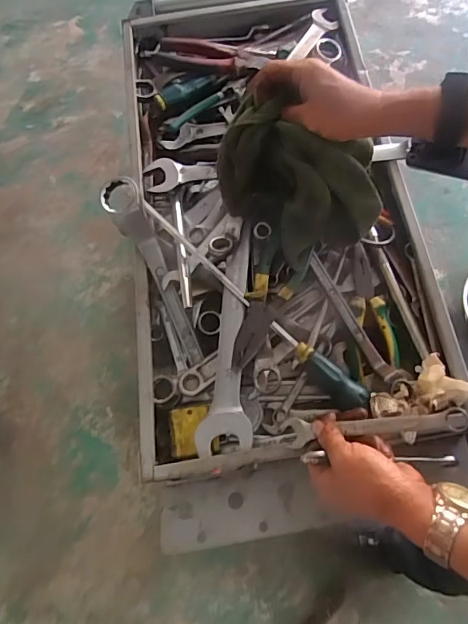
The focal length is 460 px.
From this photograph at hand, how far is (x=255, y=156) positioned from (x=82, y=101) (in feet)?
4.364

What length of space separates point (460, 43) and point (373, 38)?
0.311 meters

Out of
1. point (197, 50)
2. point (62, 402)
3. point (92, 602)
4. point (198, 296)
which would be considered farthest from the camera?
point (62, 402)

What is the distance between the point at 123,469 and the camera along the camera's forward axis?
128.8 cm

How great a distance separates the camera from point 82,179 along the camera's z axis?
1.589 metres

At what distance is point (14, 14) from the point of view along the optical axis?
1.707m

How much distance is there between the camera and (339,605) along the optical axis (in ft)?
3.618

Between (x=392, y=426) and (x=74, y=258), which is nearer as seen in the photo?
(x=392, y=426)

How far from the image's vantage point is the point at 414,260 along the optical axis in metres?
0.526

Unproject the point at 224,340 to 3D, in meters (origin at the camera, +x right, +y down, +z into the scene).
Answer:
(-0.006, 0.021, 0.535)

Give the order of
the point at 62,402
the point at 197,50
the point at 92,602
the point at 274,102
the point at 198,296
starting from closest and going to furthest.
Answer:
the point at 274,102, the point at 198,296, the point at 197,50, the point at 92,602, the point at 62,402

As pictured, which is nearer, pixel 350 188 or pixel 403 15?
pixel 350 188

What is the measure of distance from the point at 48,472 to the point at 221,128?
1.011 meters

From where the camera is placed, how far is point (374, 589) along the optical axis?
1110mm

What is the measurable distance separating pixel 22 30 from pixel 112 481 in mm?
1696

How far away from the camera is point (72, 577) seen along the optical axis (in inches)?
47.18

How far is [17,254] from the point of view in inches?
55.81

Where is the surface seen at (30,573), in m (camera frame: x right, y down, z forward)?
(-0.460, 0.580, 1.229)

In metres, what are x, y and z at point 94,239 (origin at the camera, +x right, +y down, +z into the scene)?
(-0.398, -0.241, 1.372)

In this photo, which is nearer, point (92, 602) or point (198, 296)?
point (198, 296)

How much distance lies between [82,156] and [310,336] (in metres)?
1.331

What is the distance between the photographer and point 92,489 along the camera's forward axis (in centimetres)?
126.9

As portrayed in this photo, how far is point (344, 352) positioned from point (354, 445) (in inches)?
5.75
